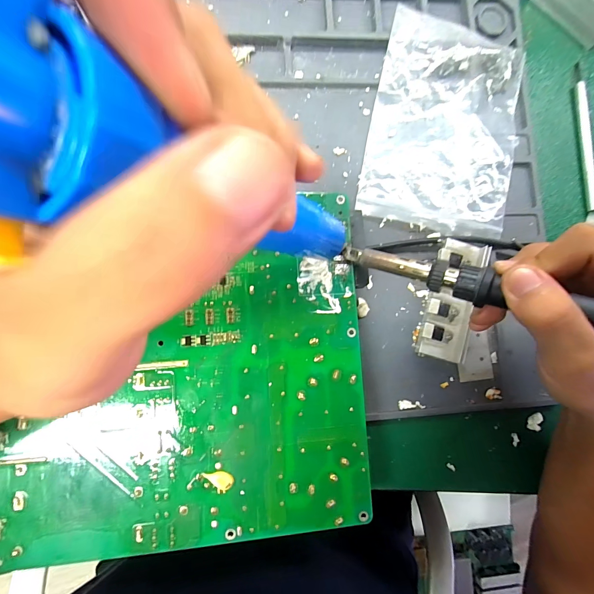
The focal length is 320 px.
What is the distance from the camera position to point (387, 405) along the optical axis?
23.8 cm

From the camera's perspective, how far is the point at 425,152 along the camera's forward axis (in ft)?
0.87

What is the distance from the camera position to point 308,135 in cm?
25.9

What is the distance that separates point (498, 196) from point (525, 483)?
22.7cm

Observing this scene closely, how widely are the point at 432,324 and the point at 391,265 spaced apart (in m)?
0.07

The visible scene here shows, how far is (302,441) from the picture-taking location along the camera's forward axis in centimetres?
19.7

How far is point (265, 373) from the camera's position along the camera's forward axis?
0.660 ft

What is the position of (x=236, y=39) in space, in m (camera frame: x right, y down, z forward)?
(-0.047, -0.201, 0.262)

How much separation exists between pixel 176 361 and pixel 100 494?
0.09m

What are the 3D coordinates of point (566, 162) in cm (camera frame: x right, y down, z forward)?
(23.5, -11.6, 27.7)

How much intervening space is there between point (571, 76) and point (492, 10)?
9.1 cm

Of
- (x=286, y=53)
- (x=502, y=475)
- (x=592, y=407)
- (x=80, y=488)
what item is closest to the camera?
(x=592, y=407)

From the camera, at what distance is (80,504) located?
0.18 m

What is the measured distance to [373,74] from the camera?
0.27m

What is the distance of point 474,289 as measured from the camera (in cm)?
16.9

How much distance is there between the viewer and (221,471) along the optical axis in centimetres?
19.1

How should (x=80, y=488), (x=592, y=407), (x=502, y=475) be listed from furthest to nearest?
(x=502, y=475)
(x=80, y=488)
(x=592, y=407)

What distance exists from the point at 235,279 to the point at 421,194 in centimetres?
16.6

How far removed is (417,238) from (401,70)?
0.453 feet

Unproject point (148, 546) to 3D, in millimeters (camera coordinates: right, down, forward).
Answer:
(-86, 145, 182)

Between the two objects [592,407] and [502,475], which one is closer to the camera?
[592,407]

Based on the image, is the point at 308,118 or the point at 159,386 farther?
the point at 308,118
